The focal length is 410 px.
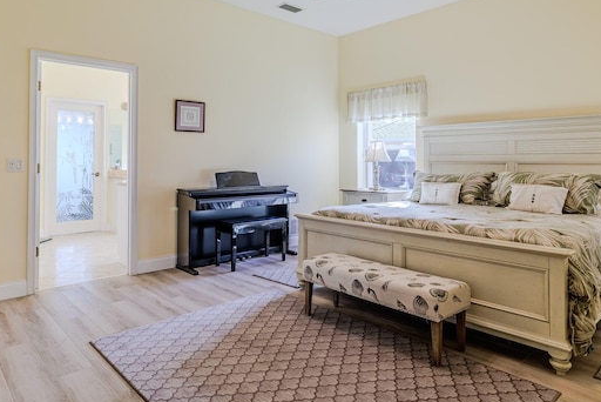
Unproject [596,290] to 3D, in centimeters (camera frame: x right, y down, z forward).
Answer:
(158, 48, 227)

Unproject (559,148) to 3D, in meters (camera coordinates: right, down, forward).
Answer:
(2.42, -0.49, 3.91)

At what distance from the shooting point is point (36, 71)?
3.36 metres

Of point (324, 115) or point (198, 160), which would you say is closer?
point (198, 160)

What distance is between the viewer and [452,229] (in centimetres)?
267

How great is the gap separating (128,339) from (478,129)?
3.87 metres

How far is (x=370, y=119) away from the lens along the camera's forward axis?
18.1 ft

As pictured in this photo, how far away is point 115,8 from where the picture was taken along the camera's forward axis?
3784 millimetres

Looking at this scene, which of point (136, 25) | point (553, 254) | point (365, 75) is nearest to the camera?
point (553, 254)

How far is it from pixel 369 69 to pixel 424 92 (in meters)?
0.94

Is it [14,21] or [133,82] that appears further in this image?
[133,82]

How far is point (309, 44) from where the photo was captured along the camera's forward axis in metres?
5.53

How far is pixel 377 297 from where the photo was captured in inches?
98.7

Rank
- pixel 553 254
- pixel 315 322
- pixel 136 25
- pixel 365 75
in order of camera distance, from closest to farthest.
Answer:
pixel 553 254 < pixel 315 322 < pixel 136 25 < pixel 365 75

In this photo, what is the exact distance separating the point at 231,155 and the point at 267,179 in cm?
60

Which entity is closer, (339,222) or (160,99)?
(339,222)

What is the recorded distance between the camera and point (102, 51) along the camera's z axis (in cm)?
372

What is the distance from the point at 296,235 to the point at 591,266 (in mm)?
3653

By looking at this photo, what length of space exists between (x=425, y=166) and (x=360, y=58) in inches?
72.3

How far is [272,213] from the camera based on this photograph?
501 centimetres

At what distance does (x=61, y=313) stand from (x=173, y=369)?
1343 millimetres

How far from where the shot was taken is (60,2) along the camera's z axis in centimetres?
345

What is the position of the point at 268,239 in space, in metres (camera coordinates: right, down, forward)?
(-0.38, 0.45, 4.87)
